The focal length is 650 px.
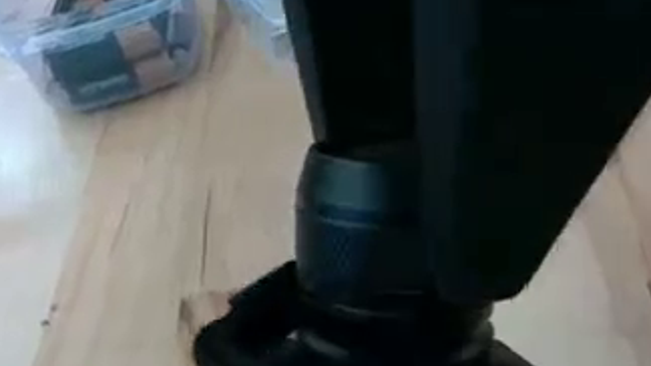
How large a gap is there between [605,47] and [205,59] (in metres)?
0.282

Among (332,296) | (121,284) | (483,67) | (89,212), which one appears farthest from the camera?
(89,212)

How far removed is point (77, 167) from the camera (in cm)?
27.5

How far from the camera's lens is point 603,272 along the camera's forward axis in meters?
0.190

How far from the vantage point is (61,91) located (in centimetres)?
29.8

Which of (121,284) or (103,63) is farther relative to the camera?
(103,63)

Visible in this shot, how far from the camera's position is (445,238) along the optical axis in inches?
2.78

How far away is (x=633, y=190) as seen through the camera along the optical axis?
21.3cm

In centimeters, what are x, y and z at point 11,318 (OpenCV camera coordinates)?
(-10.7, 4.6, 21.6)

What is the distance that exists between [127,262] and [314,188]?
0.160m

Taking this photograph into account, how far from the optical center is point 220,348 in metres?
0.084

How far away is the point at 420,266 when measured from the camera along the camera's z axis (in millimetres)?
81

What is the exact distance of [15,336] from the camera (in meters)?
0.210

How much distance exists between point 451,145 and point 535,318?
134 mm

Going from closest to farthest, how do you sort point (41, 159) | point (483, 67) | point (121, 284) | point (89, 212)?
point (483, 67) → point (121, 284) → point (89, 212) → point (41, 159)

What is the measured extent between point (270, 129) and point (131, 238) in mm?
73

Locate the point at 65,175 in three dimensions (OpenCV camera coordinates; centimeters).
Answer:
(-10.9, -0.3, 27.2)

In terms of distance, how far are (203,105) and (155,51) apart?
0.112 ft

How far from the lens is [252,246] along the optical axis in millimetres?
223

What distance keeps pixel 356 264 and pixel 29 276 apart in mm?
187

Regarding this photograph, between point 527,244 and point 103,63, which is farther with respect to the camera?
point 103,63

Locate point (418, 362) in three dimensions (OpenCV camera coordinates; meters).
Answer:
(0.012, 0.023, 0.082)

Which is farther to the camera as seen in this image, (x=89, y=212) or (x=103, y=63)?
(x=103, y=63)
